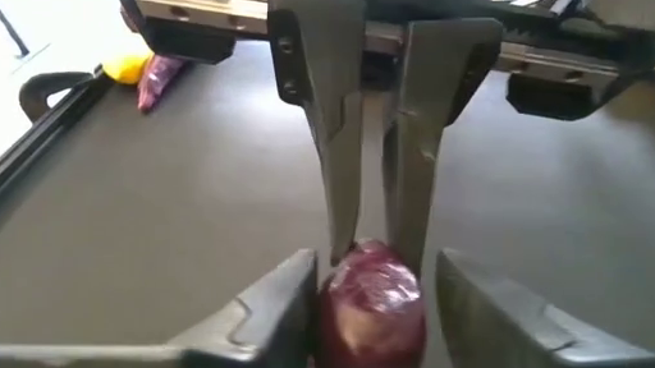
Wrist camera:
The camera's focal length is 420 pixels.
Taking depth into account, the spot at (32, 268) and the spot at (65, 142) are 16.1 centimetres apart.
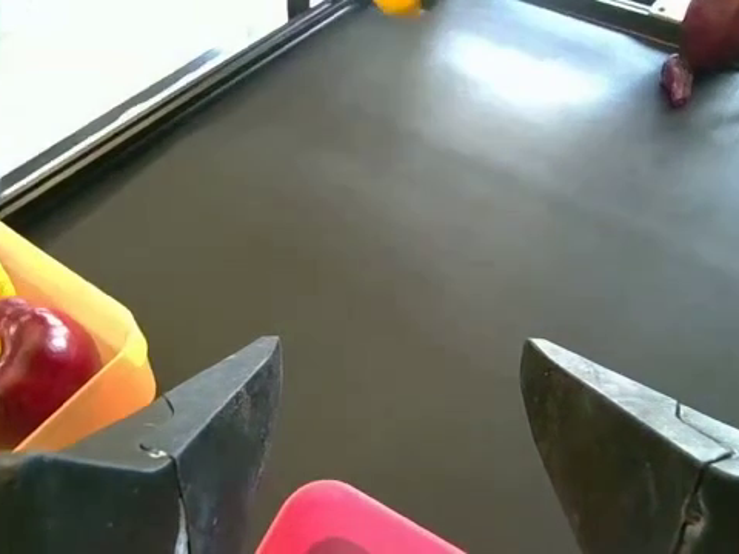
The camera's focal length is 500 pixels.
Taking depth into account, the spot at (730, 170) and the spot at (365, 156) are 30.5 centimetres apart.
